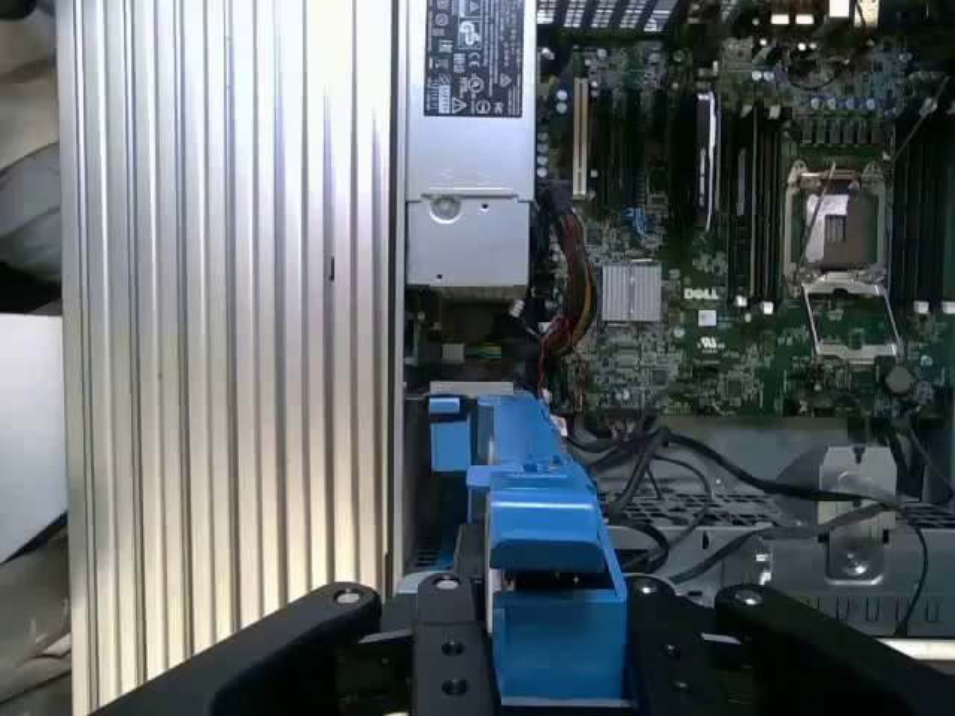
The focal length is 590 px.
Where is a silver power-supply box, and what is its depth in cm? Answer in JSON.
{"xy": [472, 52], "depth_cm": 29.8}
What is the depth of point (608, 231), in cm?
44.3
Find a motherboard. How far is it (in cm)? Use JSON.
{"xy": [761, 187], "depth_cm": 43.1}
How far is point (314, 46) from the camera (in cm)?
46.0
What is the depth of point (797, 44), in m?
0.432
